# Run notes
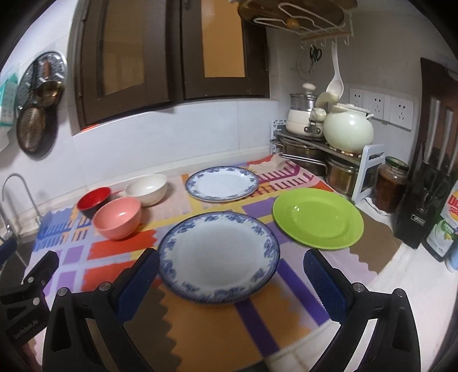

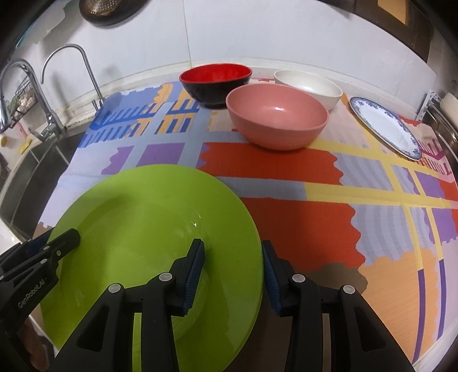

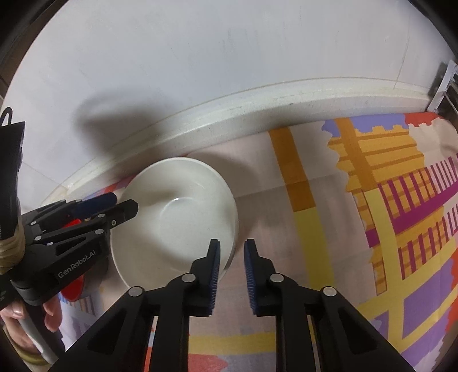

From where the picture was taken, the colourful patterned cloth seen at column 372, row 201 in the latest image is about six inches away.
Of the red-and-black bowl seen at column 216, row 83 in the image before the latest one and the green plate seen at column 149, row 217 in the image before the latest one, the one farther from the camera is the red-and-black bowl.
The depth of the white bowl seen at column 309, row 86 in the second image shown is eleven inches.
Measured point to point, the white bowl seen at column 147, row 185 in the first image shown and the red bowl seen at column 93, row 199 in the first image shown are seven inches apart.
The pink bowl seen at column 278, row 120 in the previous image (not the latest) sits nine inches from the camera.
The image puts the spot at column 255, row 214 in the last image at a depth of seven inches.
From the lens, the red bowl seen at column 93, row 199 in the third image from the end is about sixteen inches away.
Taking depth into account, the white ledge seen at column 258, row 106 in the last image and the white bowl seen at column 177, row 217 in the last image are six inches apart.
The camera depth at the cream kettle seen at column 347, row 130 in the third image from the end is fourteen inches.
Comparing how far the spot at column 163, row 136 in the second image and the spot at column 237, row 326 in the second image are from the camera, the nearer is the spot at column 237, row 326 in the second image.
